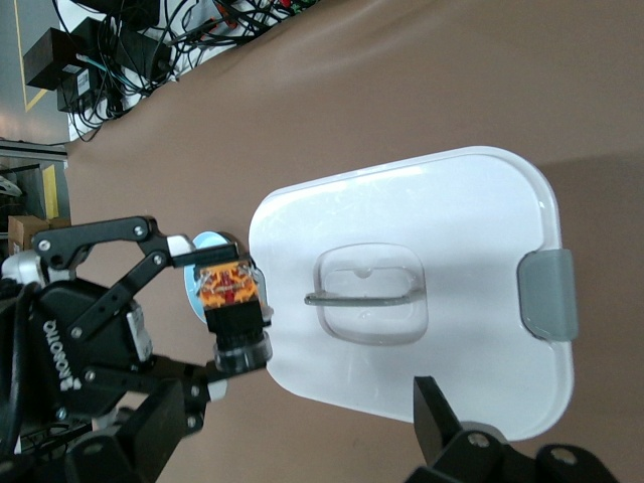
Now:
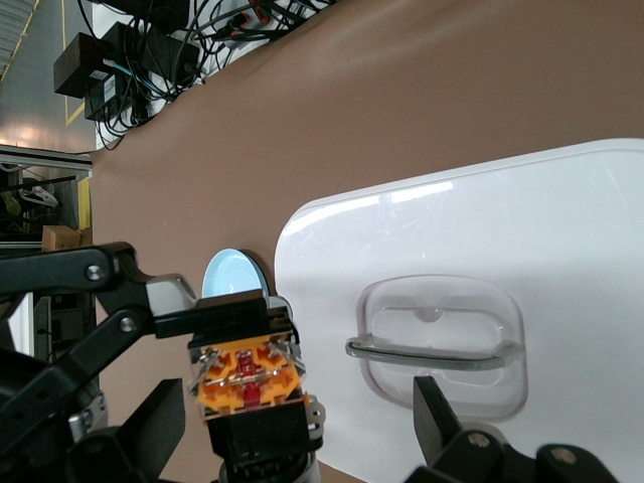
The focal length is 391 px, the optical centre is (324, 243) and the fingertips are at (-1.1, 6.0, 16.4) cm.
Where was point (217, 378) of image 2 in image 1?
[210, 287]
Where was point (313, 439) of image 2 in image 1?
[265, 321]
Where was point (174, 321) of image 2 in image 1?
[183, 258]
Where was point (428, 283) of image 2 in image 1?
[363, 249]
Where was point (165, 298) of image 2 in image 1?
[178, 245]
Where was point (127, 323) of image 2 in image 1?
[157, 259]
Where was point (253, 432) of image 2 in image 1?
[230, 316]
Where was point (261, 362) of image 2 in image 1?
[234, 278]
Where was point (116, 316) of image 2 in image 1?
[151, 255]
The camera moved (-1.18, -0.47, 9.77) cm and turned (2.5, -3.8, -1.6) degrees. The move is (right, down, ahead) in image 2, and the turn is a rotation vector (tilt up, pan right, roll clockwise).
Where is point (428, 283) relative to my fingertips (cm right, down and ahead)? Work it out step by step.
Match in image 1: (363, 249)
Lens distortion: small
Corrected for the turn = (363, 249) rotated by (-2.5, 3.8, 1.6) degrees = (389, 268)
Disparity in x = 389 - 428 = -39 px
Pixels from centre = 389 - 324 = 65 px
Depth = (focal length * move right - pixels from centre * move ahead) / disparity = (391 * (-1.18) - 65 * 9.77) / (-39) = (-461.38 - 635.05) / (-39) = -1096.43 / (-39) = 28.1 cm
Right of the camera = (x - centre x) * depth / focal length = (428 - 324) * 28.1 / 391 = 7.5 cm
Down from the camera = (y - centre y) * depth / focal length = (283 - 243) * 28.1 / 391 = 2.9 cm
From the fingertips = (right, down, depth) - fingertips = (7.5, 2.9, 28.1) - (-1.1, 6.0, 16.4) = (8.6, -3.1, 11.7) cm
Would closing now pinch that exact spot? no
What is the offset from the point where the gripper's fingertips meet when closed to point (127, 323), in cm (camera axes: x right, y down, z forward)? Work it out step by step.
Match in image 1: (157, 259)
Lens distortion: small
Corrected for the turn = (157, 259) rotated by (-2.5, 3.8, 1.6) degrees = (186, 271)
Disparity in x = 186 - 127 = 59 px
Pixels from centre = 186 - 324 = -138 px
Depth = (focal length * move right - pixels from centre * move ahead) / disparity = (391 * (-1.18) - (-138) * 9.77) / 59 = (-461.38 - (-1348.26)) / 59 = 886.88 / 59 = 15.0 cm
Right of the camera = (x - centre x) * depth / focal length = (127 - 324) * 15.0 / 391 = -7.6 cm
Down from the camera = (y - centre y) * depth / focal length = (323 - 243) * 15.0 / 391 = 3.1 cm
From the fingertips = (right, down, depth) - fingertips = (-7.6, 3.1, 15.0) - (-1.1, 6.0, 16.4) = (-6.5, -2.9, -1.4) cm
Would closing now pinch that exact spot? no
